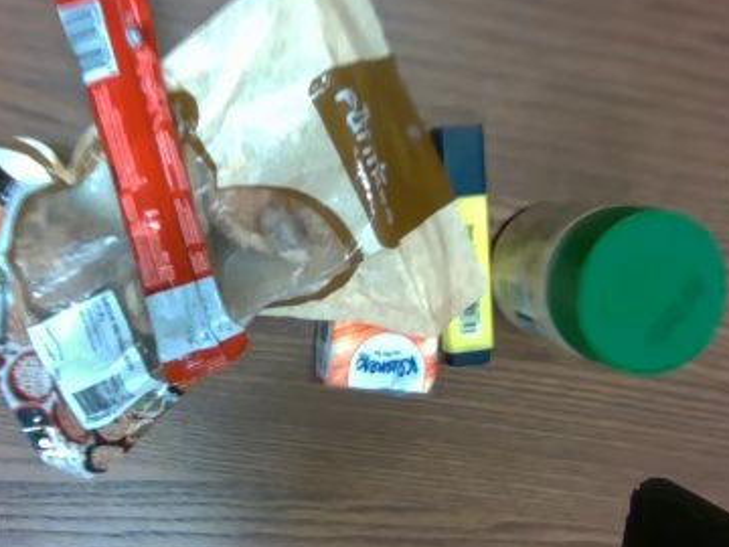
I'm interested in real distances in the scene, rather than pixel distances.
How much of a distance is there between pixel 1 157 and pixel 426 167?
0.171m

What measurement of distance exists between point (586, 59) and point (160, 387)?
0.838 feet

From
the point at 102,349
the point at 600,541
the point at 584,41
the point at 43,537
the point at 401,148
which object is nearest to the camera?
the point at 102,349

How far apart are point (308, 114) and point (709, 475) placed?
0.306 meters

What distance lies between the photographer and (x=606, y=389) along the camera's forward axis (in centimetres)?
35.9

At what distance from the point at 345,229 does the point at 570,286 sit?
0.297 feet

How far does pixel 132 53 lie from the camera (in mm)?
237

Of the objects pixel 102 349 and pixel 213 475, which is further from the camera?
pixel 213 475

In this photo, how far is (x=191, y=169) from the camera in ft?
0.802

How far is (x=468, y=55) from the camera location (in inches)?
12.54

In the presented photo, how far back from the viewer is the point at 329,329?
0.970ft

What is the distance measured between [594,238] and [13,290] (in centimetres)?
22.6

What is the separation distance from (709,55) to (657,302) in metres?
0.162

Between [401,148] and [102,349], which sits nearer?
[102,349]

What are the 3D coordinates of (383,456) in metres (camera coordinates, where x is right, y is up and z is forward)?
(0.009, -0.092, 0.334)

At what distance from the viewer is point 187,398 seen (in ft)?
1.009

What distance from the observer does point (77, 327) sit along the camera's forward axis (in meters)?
0.250

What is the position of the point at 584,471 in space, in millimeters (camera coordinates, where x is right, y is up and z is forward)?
(117, -106, 362)

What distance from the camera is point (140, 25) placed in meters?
0.239

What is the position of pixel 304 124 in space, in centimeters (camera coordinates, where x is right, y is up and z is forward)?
(-2.3, 5.5, 24.2)

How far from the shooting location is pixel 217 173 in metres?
0.249

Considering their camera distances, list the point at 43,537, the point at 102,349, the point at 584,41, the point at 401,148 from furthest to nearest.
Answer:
the point at 584,41 > the point at 43,537 > the point at 401,148 > the point at 102,349

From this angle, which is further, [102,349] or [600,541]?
[600,541]
